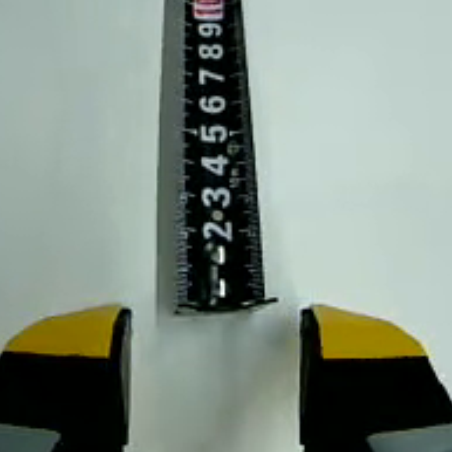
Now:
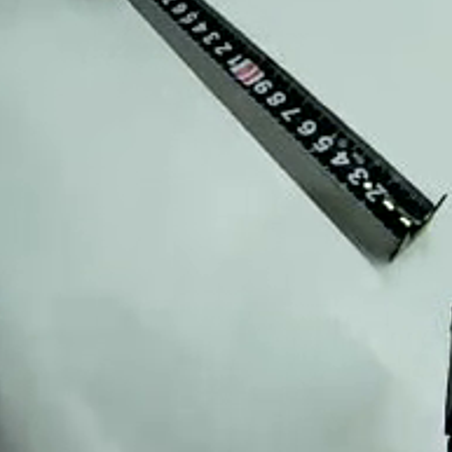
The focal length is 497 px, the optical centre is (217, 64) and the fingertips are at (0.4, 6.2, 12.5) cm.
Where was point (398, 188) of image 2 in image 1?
[245, 245]
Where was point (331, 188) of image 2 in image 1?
[172, 188]
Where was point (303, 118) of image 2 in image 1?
[218, 90]
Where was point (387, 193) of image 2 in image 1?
[229, 241]
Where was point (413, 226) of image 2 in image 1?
[225, 301]
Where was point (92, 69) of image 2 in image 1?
out of view
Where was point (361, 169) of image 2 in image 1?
[226, 192]
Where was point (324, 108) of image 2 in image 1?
[246, 96]
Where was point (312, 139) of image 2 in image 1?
[207, 120]
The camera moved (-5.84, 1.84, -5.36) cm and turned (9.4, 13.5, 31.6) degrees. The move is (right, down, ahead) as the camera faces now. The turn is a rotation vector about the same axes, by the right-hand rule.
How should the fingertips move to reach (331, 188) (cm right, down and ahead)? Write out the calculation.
Match in image 1: (172, 188)
Lens distortion: small
Corrected for the turn = (172, 188) rotated by (-9.4, -13.5, -31.6) degrees = (153, 320)
Parallax in x = 153 - 331 = -178 px
Pixels from centre = 153 - 217 = -64 px
Depth = (focal length * move right - pixels from centre * move ahead) / parallax = (497 * (-5.84) - (-64) * (-5.36)) / (-178) = (-2902.48 - 343.04) / (-178) = -3245.52 / (-178) = 18.2 cm
Right of the camera ≈ 4.4 cm
Down from the camera ≈ 4.7 cm
Offset = (right, down, depth) - fingertips = (4.4, 4.7, 18.2) - (0.4, 6.2, 12.5) = (4.0, -1.5, 5.7) cm
Would the fingertips close on that exact spot? no
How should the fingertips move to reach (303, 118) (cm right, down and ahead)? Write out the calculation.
Match in image 1: (218, 90)
Lens distortion: small
Corrected for the turn = (218, 90) rotated by (-9.4, -13.5, -31.6) degrees = (140, 199)
Parallax in x = 140 - 303 = -163 px
Pixels from centre = 140 - 217 = -77 px
Depth = (focal length * move right - pixels from centre * move ahead) / parallax = (497 * (-5.84) - (-77) * (-5.36)) / (-163) = (-2902.48 - 412.72) / (-163) = -3315.2 / (-163) = 20.3 cm
Right of the camera = (x - centre x) * depth / focal length = (303 - 217) * 20.3 / 497 = 3.5 cm
Down from the camera = (y - centre y) * depth / focal length = (118 - 64) * 20.3 / 497 = 2.2 cm
Offset = (right, down, depth) - fingertips = (3.5, 2.2, 20.3) - (0.4, 6.2, 12.5) = (3.1, -4.0, 7.8) cm
Would the fingertips close on that exact spot? no
